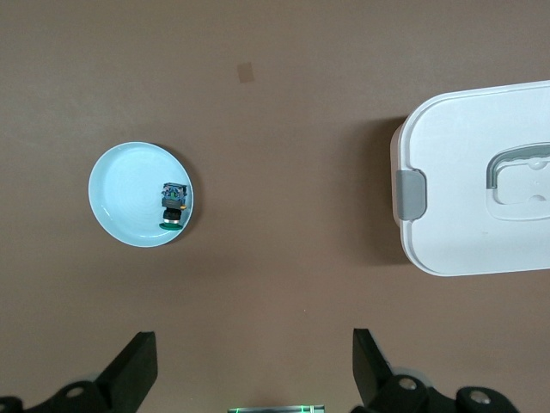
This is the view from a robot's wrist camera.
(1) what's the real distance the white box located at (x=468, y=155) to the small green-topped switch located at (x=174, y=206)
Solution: 44.4 cm
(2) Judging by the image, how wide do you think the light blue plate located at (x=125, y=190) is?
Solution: 18.7 cm
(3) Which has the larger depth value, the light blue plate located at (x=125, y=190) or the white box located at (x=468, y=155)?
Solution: the light blue plate
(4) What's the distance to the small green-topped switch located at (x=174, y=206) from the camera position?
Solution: 56.4 cm
